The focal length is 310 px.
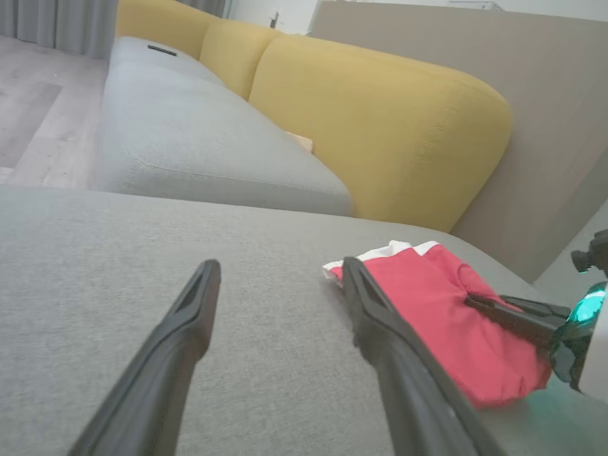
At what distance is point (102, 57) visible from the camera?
2.812 metres

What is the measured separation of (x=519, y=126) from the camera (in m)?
0.842

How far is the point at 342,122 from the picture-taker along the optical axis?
93.9 centimetres

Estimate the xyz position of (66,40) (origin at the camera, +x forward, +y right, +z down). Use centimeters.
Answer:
(262.5, -214.3, -171.3)

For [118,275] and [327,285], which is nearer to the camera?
[118,275]

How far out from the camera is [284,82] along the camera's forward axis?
125.6cm

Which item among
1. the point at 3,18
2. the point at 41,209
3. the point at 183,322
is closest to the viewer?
the point at 183,322

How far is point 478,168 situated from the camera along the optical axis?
81.8 cm

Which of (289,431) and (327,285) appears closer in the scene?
(289,431)

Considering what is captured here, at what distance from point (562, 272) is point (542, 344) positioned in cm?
89.5

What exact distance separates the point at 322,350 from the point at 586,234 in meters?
1.039

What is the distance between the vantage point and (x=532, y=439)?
0.244 meters

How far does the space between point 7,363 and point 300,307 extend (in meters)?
0.194

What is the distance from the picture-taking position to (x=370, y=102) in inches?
33.58

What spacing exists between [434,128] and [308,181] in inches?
11.78

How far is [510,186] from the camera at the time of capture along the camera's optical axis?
2.786 feet

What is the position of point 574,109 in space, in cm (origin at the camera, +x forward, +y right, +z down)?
(74.9, 62.6, -27.5)

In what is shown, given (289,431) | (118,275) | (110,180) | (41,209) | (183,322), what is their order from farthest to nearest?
(110,180)
(41,209)
(118,275)
(289,431)
(183,322)

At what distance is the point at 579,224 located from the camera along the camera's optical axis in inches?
35.05

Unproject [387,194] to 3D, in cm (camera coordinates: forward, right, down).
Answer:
(79.0, 20.5, -8.3)

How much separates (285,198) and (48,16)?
3.331 metres

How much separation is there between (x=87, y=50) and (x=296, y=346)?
144.63 inches
